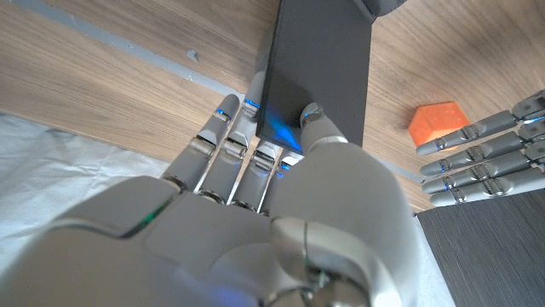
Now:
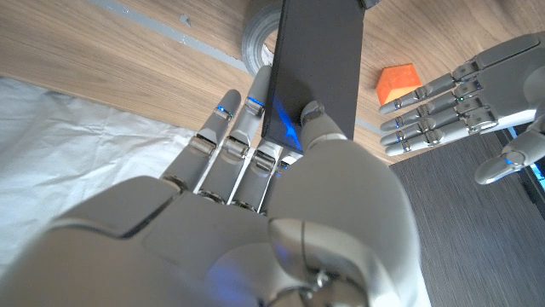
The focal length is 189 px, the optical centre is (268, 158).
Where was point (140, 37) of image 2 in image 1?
[143, 74]
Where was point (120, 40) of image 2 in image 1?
[123, 77]
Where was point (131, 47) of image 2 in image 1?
[134, 84]
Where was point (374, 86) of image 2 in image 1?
[406, 126]
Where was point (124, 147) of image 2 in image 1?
hidden
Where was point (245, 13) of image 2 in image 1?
[259, 47]
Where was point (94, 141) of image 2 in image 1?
[86, 184]
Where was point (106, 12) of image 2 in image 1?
[108, 48]
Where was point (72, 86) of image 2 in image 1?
[73, 124]
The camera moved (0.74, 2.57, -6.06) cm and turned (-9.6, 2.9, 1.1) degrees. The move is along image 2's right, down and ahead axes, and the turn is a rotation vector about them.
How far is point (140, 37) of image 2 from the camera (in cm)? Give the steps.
In image 1: (143, 74)
Lens distortion: small, but non-square pixels can throw off triangulation
Depth by eye ≈ 31.9 cm
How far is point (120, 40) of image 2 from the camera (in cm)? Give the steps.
In image 1: (123, 77)
Lens distortion: small, but non-square pixels can throw off triangulation
Depth by eye ≈ 32.2 cm
